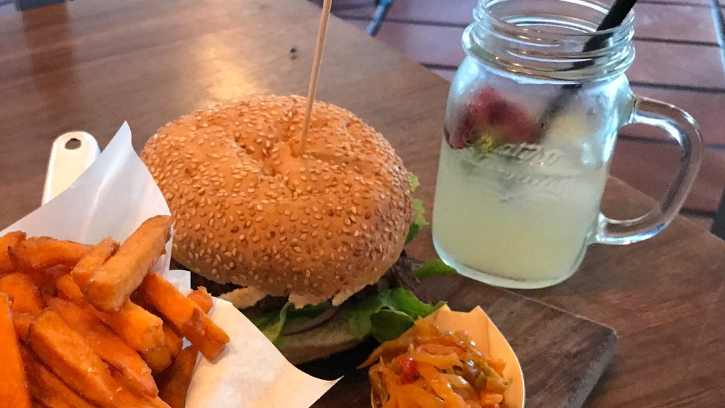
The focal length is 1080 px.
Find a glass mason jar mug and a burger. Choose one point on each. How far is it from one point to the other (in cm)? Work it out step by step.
Glass mason jar mug: at (544, 136), depth ~ 46.9 cm
Burger: at (293, 221), depth ~ 44.8 cm
Offset in the image plane ~ 11.7 cm
Depth offset = 46.9 - 44.8 = 2.1 cm
Straight-line distance = sqrt(offset in the image plane**2 + depth offset**2) = sqrt(11.7**2 + 2.1**2) = 11.9 cm
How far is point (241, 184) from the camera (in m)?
0.461
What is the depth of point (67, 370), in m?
0.306
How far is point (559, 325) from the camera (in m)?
0.473
